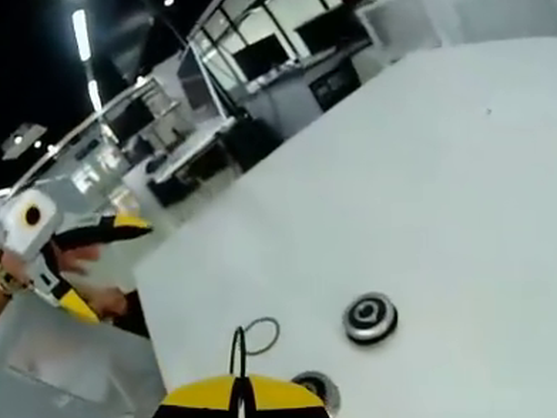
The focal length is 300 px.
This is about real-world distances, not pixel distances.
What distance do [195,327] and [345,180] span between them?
291 mm

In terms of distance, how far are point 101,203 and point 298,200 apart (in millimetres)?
5287

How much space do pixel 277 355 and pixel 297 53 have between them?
425.1cm

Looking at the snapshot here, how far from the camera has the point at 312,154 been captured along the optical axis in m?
0.597

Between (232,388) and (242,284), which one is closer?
(232,388)

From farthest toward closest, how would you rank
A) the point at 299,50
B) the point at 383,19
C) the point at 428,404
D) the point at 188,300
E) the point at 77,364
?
the point at 299,50, the point at 383,19, the point at 188,300, the point at 77,364, the point at 428,404

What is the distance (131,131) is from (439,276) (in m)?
3.714

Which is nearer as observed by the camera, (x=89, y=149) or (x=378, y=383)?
(x=378, y=383)

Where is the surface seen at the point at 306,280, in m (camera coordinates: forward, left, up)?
(0.309, -0.031, -0.074)

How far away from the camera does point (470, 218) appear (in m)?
0.254

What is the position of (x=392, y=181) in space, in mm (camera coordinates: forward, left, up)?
(375, -150, 36)

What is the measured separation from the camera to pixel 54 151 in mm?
4171

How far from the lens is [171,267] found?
0.499 m

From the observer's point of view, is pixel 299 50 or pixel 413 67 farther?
pixel 299 50

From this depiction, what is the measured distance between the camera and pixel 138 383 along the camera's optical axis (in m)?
0.296

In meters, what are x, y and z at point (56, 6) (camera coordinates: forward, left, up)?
(1.926, 2.163, 2.170)

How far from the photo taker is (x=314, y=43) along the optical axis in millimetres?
3236

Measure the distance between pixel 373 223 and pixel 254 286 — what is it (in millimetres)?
156

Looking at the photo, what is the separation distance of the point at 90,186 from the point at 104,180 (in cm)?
29.1

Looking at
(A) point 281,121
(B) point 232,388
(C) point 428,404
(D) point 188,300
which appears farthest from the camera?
(A) point 281,121

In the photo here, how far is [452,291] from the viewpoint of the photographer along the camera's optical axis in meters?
0.207

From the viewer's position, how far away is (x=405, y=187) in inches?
13.85

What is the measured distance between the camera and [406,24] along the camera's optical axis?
139.2cm
